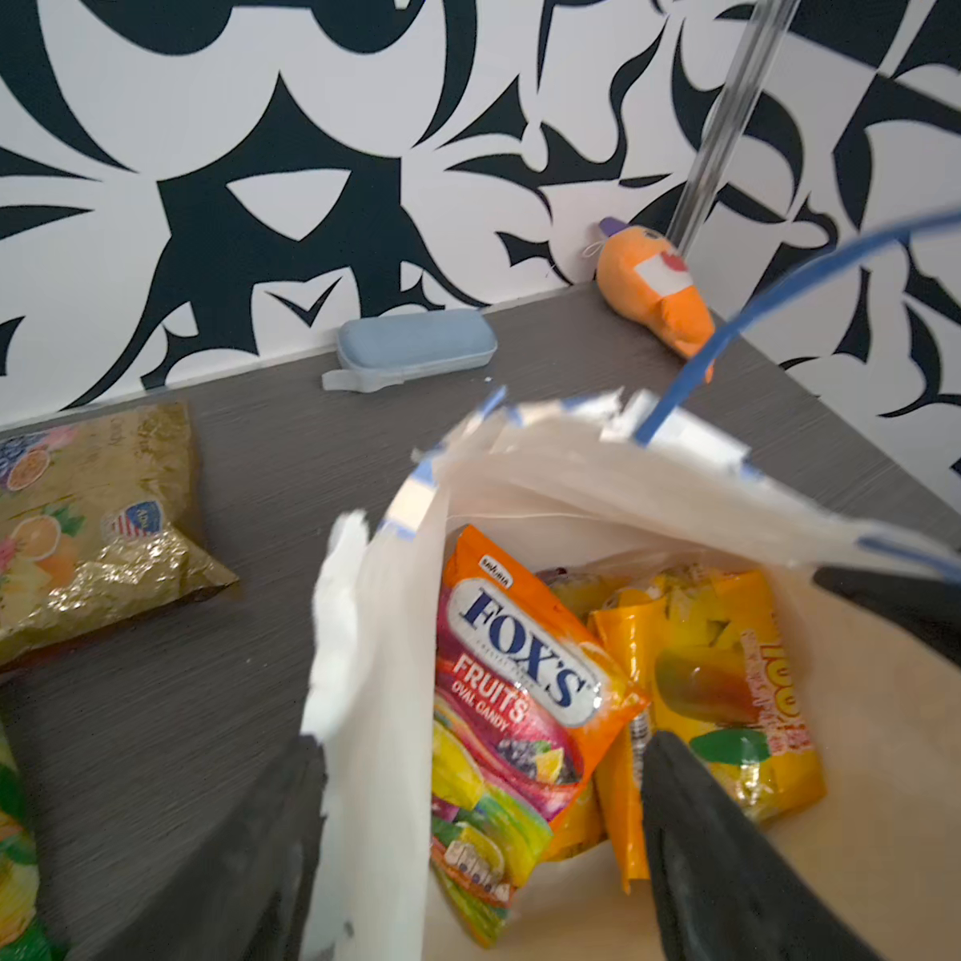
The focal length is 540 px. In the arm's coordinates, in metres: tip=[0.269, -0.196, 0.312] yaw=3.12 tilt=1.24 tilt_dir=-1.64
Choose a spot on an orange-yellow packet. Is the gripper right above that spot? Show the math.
Orange-yellow packet: pixel (690, 632)
Going straight down, the gripper lands at: (402, 938)
Offset right in the picture ≈ 0.145 m
Offset up in the picture ≈ 0.115 m
Picture right, in the arm's axes = (cos(yaw), sin(yaw)) = (cos(3.12), sin(3.12)) = (-1.000, 0.022)
Picture up, in the arm's axes = (-sin(yaw), cos(yaw)) = (-0.022, -1.000)
Move = offset right × picture right + offset up × picture up = 0.145 × (-1.000, 0.022) + 0.115 × (-0.022, -1.000) = (-0.148, -0.112) m
New position = tip + move = (0.269, -0.196) + (-0.148, -0.112) = (0.121, -0.308) m
Length of the move = √((-0.148)² + (-0.112)²) = 0.186 m
Lined up (within 0.02 m)? 0.186 ≥ 0.02, so no
